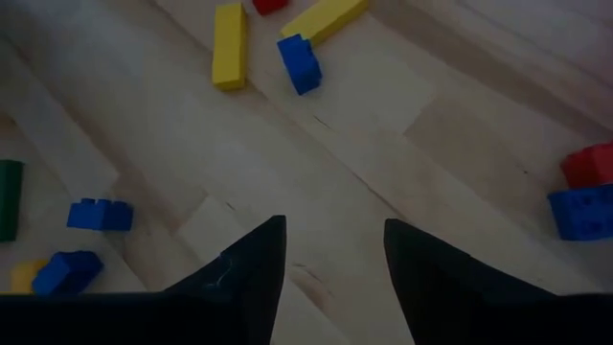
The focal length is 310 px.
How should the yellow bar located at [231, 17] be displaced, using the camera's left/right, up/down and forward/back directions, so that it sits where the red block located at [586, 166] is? 9.5 inches to the right, then 5.1 inches down, then 3.0 inches back
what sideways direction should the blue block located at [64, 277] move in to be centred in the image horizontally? Right
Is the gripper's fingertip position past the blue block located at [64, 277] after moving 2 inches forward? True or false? False
